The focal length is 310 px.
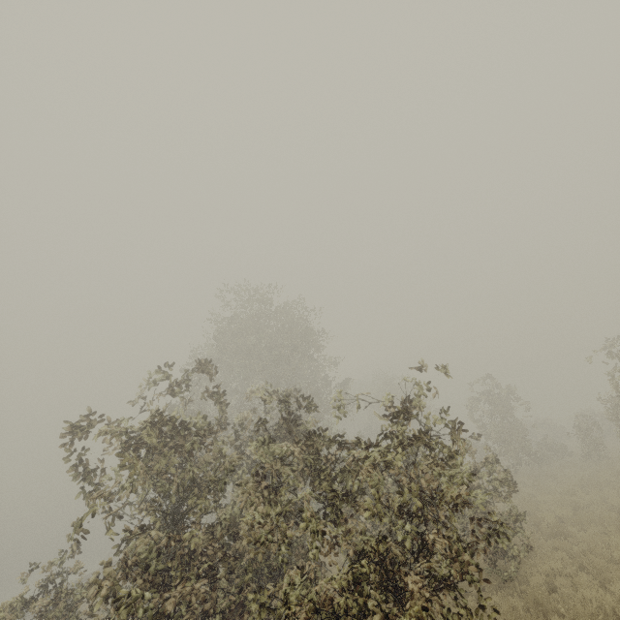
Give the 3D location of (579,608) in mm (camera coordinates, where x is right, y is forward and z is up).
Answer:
(5728, 6582, -6345)

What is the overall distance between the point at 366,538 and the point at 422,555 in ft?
3.31

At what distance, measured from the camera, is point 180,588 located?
20.0 ft

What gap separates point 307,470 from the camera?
21.8 ft

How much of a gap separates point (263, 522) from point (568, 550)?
1118 centimetres

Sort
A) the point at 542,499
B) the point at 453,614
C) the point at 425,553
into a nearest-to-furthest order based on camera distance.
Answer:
the point at 453,614, the point at 425,553, the point at 542,499

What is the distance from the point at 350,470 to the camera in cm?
658

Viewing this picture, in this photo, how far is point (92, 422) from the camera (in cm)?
696

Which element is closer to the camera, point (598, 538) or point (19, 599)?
point (19, 599)

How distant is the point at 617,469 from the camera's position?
1695 centimetres

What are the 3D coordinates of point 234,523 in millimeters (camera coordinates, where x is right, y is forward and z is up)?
(-1996, 8242, -5679)

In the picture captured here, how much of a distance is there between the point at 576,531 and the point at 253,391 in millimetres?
12688

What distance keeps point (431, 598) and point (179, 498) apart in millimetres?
5748

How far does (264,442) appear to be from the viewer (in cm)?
685

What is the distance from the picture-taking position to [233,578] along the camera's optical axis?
28.3ft

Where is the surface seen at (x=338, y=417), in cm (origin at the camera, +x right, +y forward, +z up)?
(64, 692, -239)

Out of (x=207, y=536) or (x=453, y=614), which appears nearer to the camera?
(x=453, y=614)

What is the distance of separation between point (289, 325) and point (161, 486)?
15.5 meters

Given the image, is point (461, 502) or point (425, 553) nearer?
point (461, 502)

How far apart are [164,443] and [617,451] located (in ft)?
94.7

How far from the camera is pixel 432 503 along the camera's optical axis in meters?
5.40

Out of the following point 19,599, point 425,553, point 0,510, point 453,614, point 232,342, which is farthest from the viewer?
point 0,510
